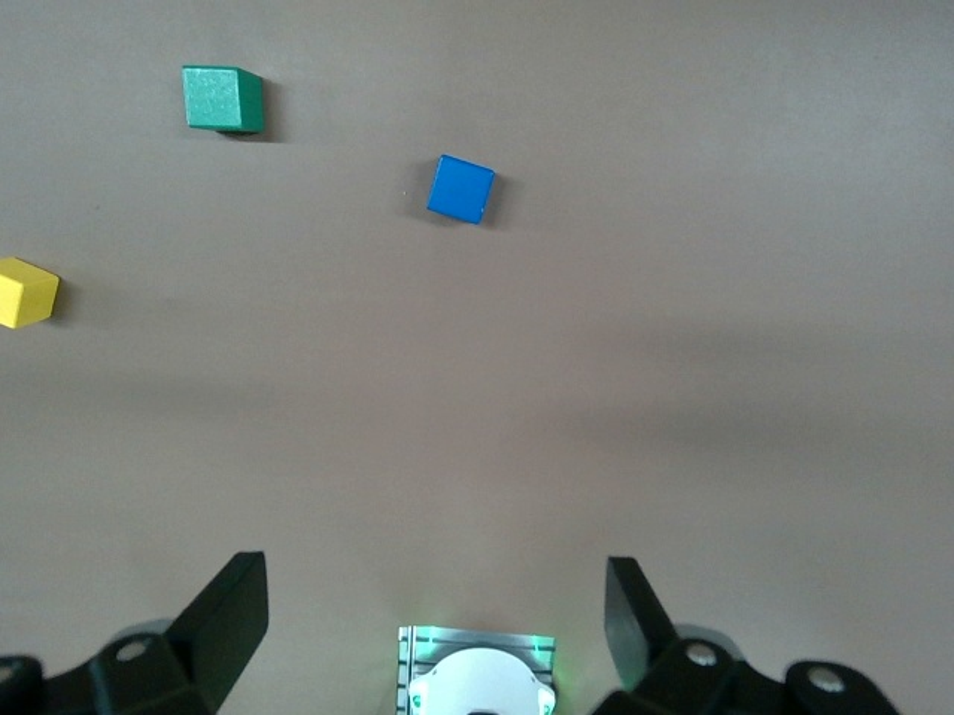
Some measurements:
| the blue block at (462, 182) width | 0.05 m |
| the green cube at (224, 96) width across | 0.06 m |
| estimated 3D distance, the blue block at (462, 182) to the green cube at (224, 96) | 0.22 m |
